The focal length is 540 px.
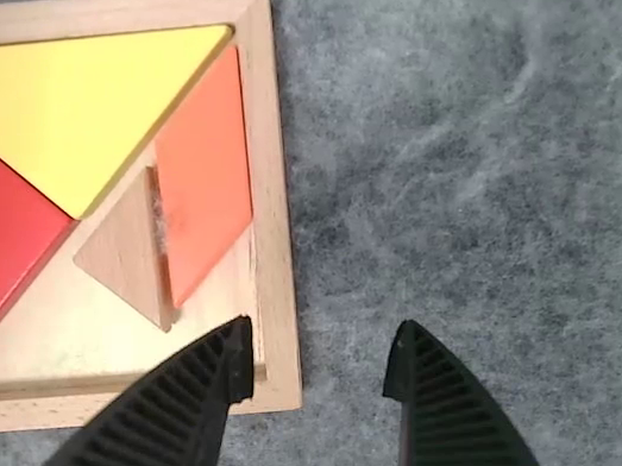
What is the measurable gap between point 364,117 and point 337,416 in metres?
0.09

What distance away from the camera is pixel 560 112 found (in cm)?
16.6

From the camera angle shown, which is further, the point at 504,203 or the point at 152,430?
the point at 504,203

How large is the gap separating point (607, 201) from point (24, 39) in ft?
0.58

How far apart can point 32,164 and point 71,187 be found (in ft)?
0.04

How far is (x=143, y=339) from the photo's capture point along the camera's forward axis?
0.17 m

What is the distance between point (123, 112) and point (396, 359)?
0.10m

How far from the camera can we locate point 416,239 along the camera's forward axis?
16.8 centimetres

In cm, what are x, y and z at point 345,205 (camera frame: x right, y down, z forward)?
(1.1, -0.9, 16.7)

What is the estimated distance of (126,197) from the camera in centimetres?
15.9

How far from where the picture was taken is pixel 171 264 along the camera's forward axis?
16.1cm

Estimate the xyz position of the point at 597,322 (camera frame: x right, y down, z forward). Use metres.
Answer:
(0.088, 0.028, 0.173)

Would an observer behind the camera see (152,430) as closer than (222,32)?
Yes

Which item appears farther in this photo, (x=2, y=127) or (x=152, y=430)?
(x=2, y=127)

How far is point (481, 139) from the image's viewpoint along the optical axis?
0.544 ft

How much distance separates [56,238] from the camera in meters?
0.16

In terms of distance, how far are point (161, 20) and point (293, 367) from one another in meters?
0.11

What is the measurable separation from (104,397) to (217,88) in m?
0.10

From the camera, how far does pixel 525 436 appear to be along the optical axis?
6.94 inches

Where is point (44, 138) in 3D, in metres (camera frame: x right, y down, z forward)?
(-0.078, -0.028, 0.155)

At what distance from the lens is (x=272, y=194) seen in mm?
158
